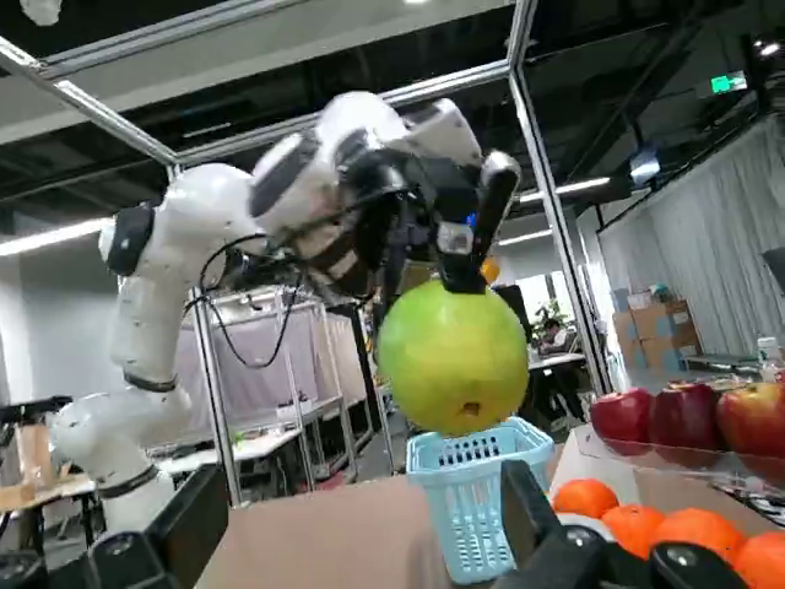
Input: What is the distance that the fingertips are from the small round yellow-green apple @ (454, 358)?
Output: approx. 4.9 inches
